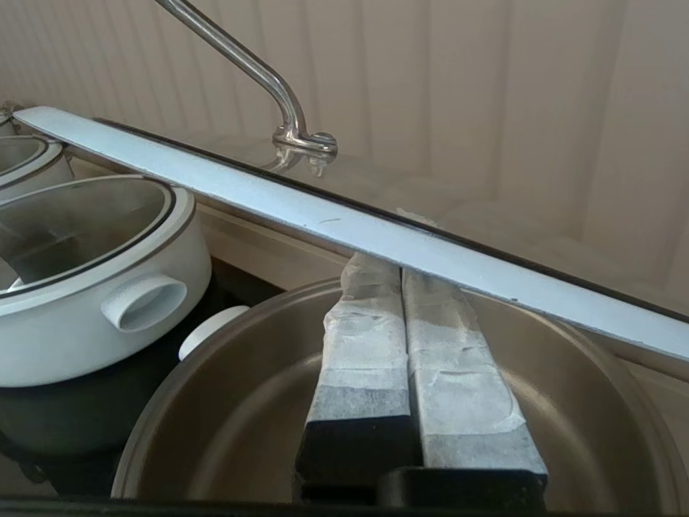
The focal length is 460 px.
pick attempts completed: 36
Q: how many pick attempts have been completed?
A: 36 pick attempts
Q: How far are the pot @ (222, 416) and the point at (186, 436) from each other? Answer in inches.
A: 1.7
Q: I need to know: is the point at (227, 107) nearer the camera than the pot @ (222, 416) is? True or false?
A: false
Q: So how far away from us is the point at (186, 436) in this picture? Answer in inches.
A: 13.4
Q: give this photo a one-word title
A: cookware
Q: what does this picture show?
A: a gripper with tape-wrapped fingers reaching over a brownish pan, with white pots off to the left.
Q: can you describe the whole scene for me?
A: a gripper with two fingers wrapped in whitish tape is over a wide brownish pan, and some white pots sit to the left. a long pale strip runs diagonally across the view behind the fingers. behind that there's a bent shiny metal bar and a pale ridged background.
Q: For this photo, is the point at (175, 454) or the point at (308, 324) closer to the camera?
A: point at (175, 454)
